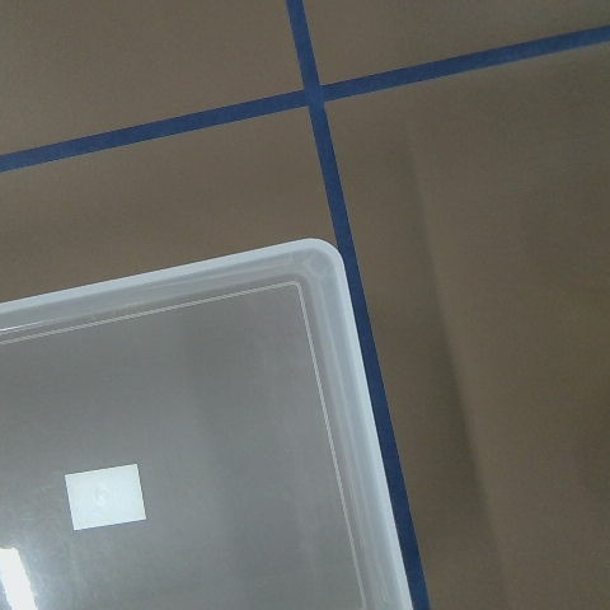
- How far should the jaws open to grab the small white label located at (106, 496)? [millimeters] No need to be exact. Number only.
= 45
